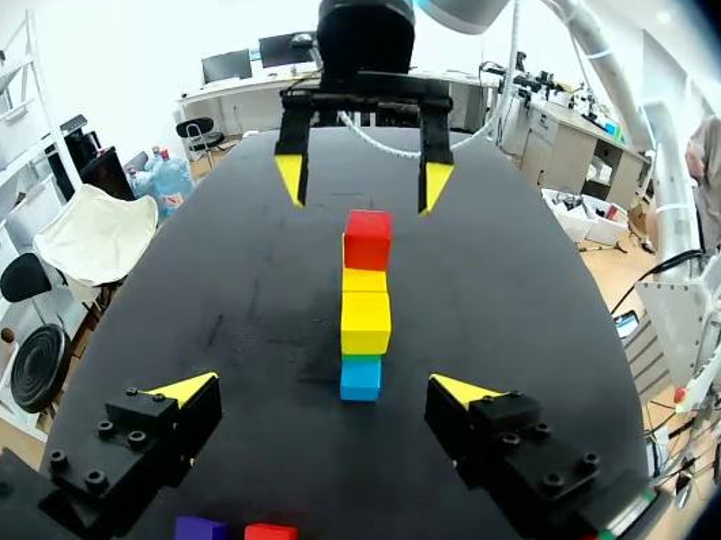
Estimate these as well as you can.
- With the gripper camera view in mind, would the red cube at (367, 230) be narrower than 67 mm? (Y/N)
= Y
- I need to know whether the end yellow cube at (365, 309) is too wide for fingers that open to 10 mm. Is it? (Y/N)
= Y
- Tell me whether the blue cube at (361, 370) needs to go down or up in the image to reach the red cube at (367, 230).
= up
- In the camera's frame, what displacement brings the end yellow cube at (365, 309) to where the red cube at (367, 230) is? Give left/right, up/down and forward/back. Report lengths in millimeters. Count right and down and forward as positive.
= (+3, -52, +9)
